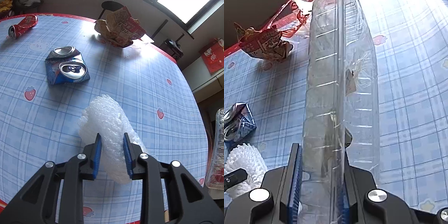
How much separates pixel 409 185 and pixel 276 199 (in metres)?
0.222

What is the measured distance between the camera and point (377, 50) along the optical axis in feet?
1.292

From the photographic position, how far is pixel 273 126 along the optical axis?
0.430 meters

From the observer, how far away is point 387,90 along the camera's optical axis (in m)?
0.349

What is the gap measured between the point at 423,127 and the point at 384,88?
91 millimetres

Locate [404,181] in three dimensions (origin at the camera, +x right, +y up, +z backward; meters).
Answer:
(0.083, -0.083, -0.273)

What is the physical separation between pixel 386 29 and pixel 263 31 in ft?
0.741

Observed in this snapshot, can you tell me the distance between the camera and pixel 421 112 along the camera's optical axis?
30.3 cm

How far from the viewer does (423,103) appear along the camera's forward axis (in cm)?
30.8

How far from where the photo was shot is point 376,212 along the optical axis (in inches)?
2.98

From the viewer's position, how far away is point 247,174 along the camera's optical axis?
1.058 ft

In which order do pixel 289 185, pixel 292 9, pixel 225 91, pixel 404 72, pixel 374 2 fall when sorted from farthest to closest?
1. pixel 225 91
2. pixel 292 9
3. pixel 374 2
4. pixel 404 72
5. pixel 289 185

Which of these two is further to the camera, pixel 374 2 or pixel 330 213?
pixel 374 2

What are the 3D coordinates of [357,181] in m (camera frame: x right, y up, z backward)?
(0.008, -0.028, -0.092)

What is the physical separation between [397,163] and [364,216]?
22.6 cm

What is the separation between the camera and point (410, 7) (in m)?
0.402

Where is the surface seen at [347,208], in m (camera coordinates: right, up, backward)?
(0.004, -0.033, -0.079)

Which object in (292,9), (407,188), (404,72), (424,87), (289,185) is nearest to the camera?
(289,185)

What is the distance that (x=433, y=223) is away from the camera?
7.2 centimetres

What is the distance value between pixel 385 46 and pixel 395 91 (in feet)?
0.314

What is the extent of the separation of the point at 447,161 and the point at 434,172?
1.9cm

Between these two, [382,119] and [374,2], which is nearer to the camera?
[382,119]
